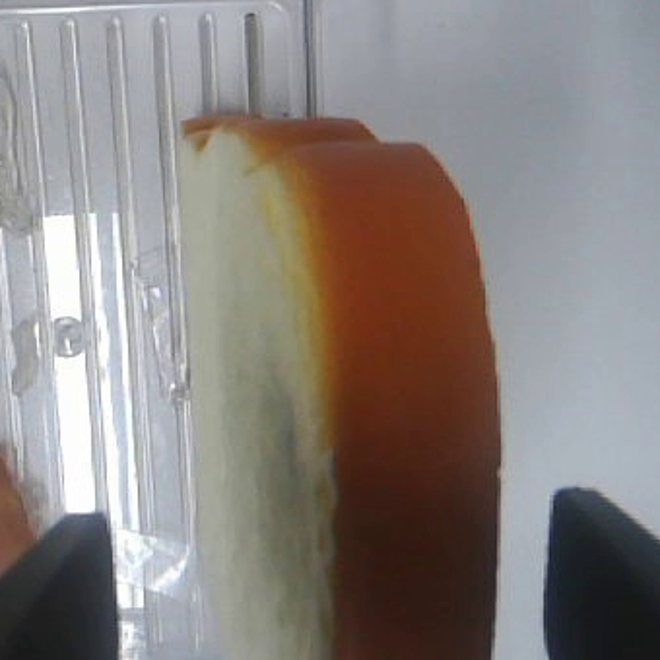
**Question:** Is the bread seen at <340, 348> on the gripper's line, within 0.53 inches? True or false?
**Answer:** false

